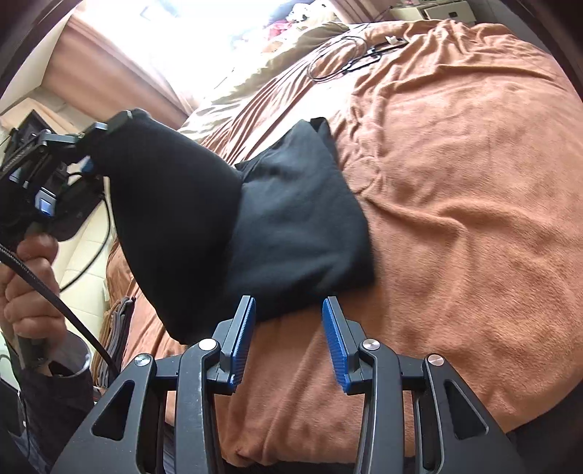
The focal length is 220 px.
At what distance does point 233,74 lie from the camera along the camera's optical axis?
125.6 centimetres

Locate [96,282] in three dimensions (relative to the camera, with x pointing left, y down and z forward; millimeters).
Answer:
(996, 172, 865)

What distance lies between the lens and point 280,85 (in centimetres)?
68.5

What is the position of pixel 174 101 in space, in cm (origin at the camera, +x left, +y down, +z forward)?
(82.8, -106.1, 125.1)

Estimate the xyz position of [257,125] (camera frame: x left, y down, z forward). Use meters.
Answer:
(0.101, -0.395, 0.659)

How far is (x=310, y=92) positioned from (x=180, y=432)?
706mm

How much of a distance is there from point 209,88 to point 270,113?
1.111m

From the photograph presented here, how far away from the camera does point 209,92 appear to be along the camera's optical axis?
4.197 feet

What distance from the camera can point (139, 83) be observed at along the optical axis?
3.460 feet

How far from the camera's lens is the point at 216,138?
33.08 inches

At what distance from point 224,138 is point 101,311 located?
99.1 cm

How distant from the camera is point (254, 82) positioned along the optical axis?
101.5 centimetres

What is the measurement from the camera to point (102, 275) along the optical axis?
35.73 inches

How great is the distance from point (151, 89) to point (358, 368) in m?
1.883

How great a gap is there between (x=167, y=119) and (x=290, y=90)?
1.283 metres

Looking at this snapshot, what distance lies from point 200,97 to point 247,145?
1.115 metres

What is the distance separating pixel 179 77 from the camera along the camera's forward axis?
1105 mm

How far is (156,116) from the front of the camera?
131.7cm
